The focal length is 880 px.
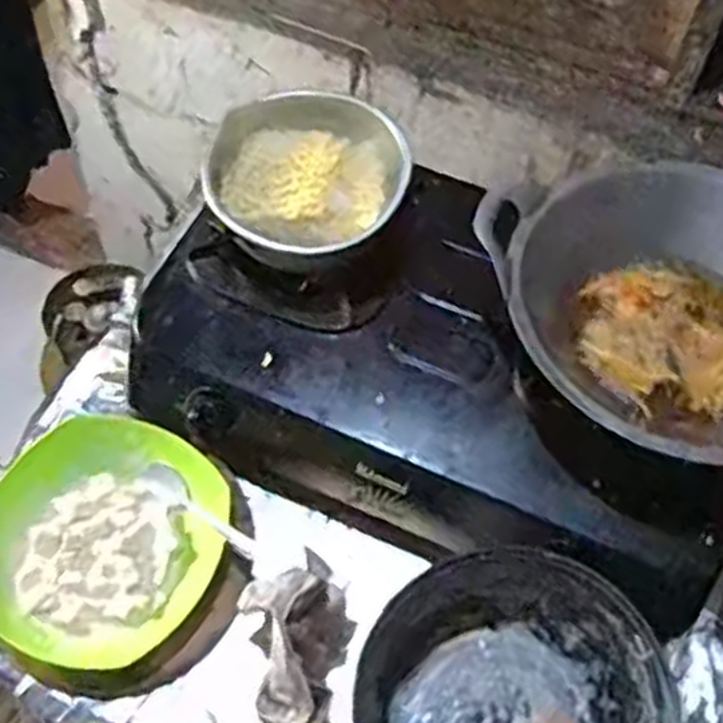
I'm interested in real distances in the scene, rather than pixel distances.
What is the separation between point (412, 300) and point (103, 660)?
424 mm

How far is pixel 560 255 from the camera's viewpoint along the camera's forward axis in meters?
0.854

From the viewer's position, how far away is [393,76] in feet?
3.516

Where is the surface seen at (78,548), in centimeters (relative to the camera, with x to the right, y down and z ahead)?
(-26.1, 17.1, 83.2)

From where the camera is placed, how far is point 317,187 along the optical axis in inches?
33.35

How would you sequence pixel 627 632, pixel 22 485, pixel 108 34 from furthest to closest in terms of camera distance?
pixel 108 34 > pixel 22 485 > pixel 627 632

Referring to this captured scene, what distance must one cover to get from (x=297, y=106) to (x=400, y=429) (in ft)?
1.134

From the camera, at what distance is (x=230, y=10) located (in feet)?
3.758

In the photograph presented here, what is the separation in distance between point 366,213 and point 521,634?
0.417 metres

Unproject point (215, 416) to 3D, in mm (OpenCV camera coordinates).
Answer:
(-136, 50, 834)

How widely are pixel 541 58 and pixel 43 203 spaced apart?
1277mm

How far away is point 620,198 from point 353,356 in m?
0.299

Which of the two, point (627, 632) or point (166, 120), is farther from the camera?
point (166, 120)

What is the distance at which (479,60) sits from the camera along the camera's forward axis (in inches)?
40.48

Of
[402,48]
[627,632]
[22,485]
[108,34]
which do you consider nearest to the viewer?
[627,632]

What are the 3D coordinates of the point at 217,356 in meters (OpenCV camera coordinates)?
(-0.142, -0.006, 0.877)

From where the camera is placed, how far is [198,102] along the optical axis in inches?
49.68

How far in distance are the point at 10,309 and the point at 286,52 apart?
37.07 inches

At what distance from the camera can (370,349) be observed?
84.4 centimetres

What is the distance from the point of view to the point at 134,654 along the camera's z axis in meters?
0.789

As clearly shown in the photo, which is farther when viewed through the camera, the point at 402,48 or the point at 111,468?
the point at 402,48

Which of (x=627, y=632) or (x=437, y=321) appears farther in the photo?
(x=437, y=321)

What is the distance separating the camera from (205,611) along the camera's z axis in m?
0.811
